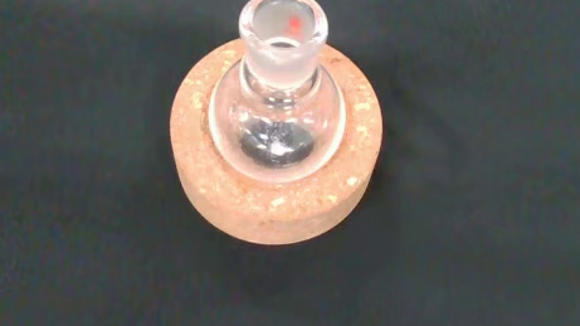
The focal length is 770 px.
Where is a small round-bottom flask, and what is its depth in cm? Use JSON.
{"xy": [278, 116], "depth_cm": 26.4}
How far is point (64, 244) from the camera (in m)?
0.282
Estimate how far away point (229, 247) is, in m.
0.289
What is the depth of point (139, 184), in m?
0.297
